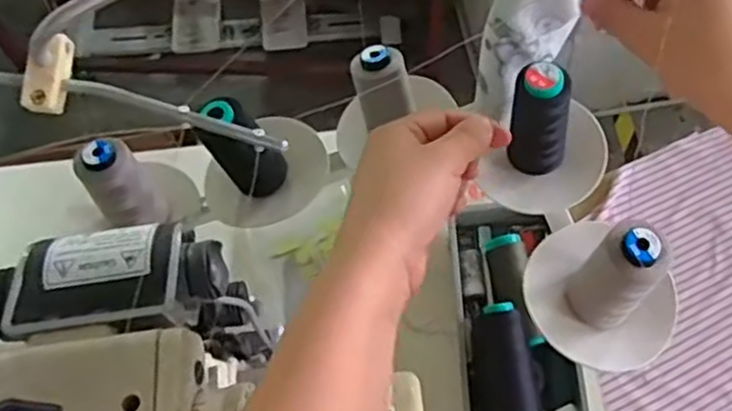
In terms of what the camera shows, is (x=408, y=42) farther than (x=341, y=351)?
Yes

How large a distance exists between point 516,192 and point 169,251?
0.927ft

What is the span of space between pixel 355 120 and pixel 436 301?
19.8 cm

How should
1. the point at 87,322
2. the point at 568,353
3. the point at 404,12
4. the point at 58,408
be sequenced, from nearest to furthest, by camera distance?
the point at 58,408
the point at 87,322
the point at 568,353
the point at 404,12

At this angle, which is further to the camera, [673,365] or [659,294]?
[673,365]

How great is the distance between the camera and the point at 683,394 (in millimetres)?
1037

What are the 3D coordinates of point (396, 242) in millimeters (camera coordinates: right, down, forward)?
(16, 18, 379)

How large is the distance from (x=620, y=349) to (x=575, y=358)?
0.038 meters

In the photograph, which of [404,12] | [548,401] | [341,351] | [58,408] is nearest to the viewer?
[341,351]

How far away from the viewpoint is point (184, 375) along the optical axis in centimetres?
43.1

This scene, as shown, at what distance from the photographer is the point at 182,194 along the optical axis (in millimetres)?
749

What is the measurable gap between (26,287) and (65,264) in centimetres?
2.6

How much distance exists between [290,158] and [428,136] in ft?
1.028

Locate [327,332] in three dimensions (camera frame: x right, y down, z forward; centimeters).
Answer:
(-1.7, 5.9, 35.6)

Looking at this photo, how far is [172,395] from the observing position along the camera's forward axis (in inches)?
16.63

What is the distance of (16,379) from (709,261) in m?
0.986

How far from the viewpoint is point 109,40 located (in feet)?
5.784

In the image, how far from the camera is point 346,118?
0.740 m

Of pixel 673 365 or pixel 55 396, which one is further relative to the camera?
pixel 673 365

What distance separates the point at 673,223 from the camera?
3.764ft

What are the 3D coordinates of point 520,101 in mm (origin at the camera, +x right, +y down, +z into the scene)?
(118, -80, 550)

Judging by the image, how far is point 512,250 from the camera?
73.6 cm

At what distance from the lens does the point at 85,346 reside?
0.434 m
